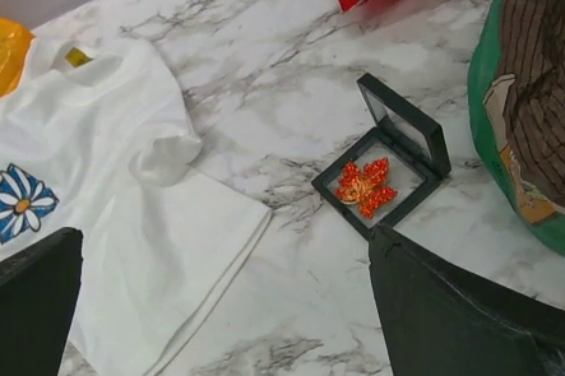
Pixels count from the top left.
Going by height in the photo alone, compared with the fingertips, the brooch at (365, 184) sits higher.
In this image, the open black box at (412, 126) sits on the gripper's right.
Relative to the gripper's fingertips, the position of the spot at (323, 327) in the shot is lower.
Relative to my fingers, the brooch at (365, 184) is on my right.
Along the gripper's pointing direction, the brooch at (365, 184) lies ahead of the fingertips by 15.3 cm.
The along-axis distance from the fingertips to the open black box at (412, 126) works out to 14.7 cm.
